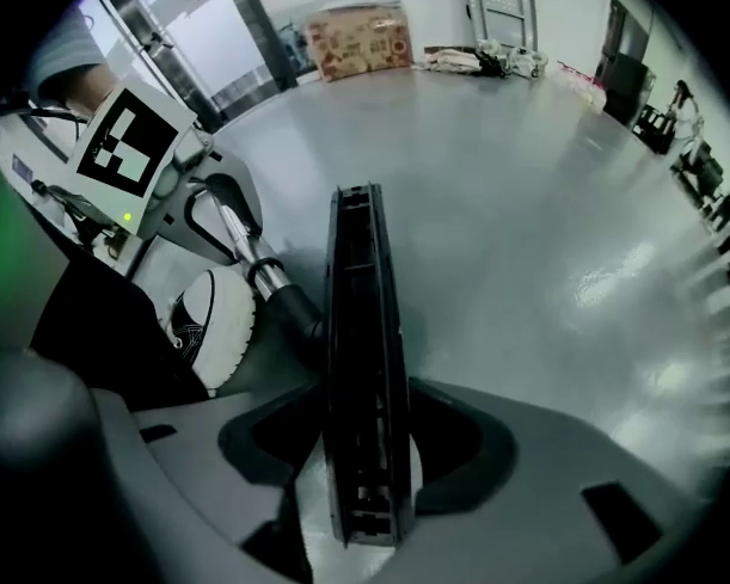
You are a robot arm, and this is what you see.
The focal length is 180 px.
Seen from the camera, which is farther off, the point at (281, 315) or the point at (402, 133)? The point at (402, 133).
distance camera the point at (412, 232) Around 20.5 cm.
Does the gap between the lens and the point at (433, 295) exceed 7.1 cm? Yes.
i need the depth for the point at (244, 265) Around 17.5 cm.
